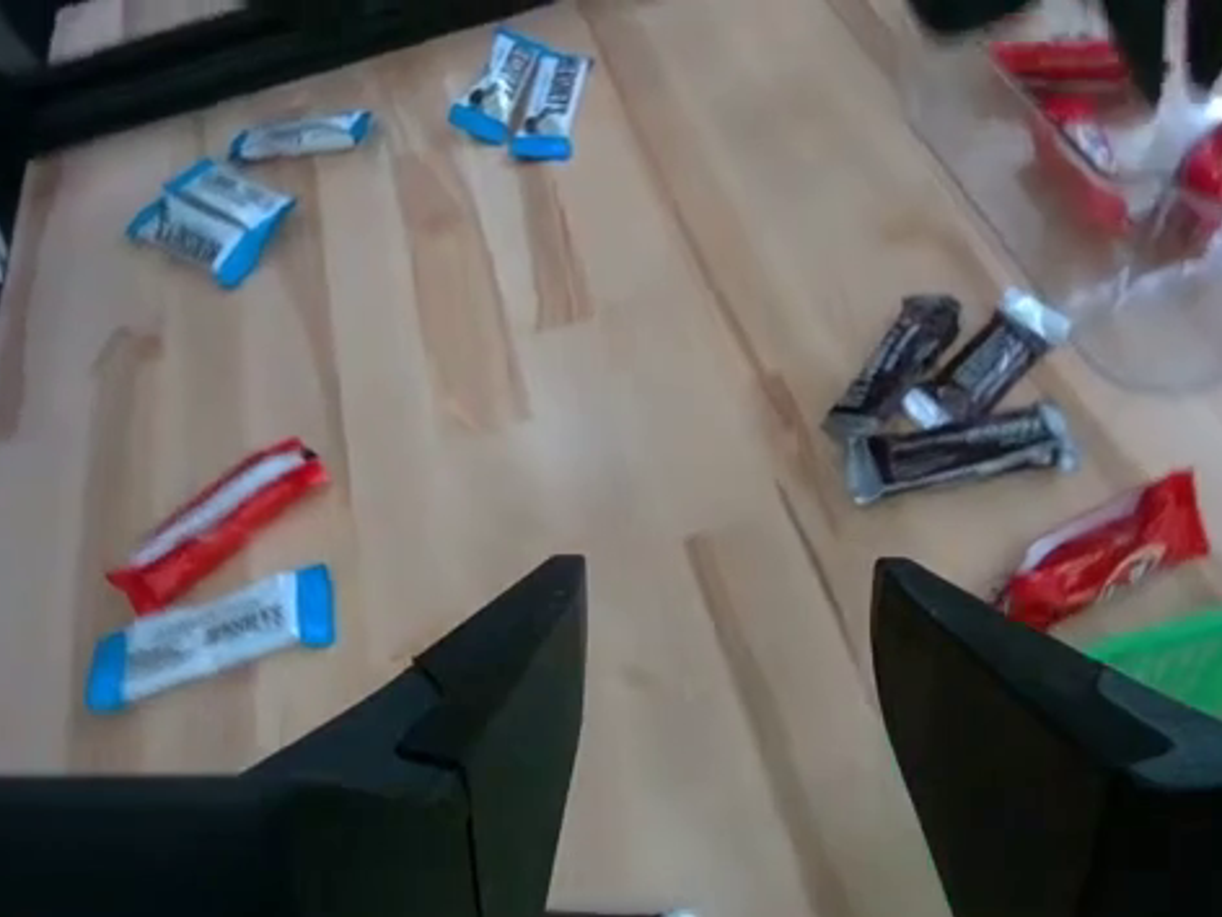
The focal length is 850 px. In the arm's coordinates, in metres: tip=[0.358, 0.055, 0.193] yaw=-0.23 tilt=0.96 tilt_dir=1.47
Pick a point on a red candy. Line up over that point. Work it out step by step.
Red candy: at (1135, 534)
Going straight down, the gripper lands at: (812, 855)
Error right in the image ≈ 0.120 m
Error up in the image ≈ 0.096 m
Image right, in the arm's axes = (cos(yaw), sin(yaw)) = (cos(-0.23), sin(-0.23)) = (0.974, -0.228)
Image up, in the arm's axes = (-sin(yaw), cos(yaw)) = (0.228, 0.974)
Move = error right × image right + error up × image up = 0.120 × (0.974, -0.228) + 0.096 × (0.228, 0.974) = (0.139, 0.066) m
Goal = tip + move = (0.358, 0.055) + (0.139, 0.066) = (0.497, 0.121) m
Length of the move = √(0.139² + 0.066²) = 0.154 m
Lined up before moving (within 0.02 m)? 0.154 ≥ 0.02, so no
